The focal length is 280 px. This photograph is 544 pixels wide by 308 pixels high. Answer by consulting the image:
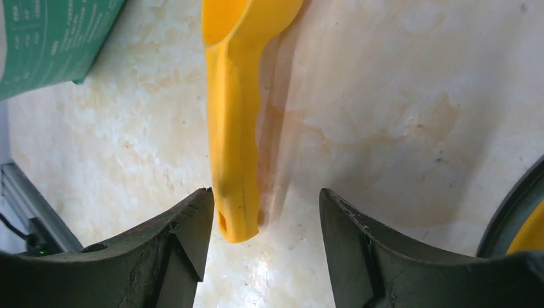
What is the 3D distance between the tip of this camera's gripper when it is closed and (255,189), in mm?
10

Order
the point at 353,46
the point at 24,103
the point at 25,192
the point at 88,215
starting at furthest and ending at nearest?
the point at 25,192
the point at 24,103
the point at 88,215
the point at 353,46

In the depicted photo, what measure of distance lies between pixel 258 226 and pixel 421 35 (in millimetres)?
138

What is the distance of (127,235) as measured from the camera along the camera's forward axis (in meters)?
0.085

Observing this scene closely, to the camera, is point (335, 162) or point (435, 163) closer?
point (435, 163)

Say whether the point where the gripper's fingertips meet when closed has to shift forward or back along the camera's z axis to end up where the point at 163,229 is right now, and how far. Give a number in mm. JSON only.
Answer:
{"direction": "back", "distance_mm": 61}

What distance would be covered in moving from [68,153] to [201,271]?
345 millimetres

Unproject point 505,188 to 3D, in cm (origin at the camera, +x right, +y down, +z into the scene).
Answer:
(9.0, 1.3, 10.6)

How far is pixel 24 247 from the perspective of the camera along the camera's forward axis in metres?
0.492

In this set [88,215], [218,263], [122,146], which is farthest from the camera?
[88,215]

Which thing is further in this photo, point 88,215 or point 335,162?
point 88,215

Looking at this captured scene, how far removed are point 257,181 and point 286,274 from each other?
6.1 centimetres

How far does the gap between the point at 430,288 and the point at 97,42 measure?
0.301 m

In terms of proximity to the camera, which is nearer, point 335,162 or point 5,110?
point 335,162

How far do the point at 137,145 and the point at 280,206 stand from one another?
16.5 cm

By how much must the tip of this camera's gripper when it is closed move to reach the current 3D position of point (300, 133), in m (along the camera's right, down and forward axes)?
(0.020, -0.033, 0.008)

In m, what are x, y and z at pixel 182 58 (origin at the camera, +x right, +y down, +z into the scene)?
(-0.068, -0.074, 0.210)

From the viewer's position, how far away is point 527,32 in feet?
0.322

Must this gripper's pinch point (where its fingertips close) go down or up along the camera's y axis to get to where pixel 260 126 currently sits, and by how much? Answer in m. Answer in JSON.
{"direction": "up", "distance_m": 0.039}

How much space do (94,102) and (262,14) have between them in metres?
0.265

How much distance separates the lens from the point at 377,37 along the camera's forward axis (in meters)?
0.128

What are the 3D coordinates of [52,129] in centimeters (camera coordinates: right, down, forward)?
(-31.6, -3.8, 39.3)

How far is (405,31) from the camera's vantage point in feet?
0.396

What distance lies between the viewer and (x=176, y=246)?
91 mm

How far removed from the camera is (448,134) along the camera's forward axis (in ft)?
0.379

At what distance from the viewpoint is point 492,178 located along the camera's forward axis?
0.356 ft

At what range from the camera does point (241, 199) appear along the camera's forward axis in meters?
0.151
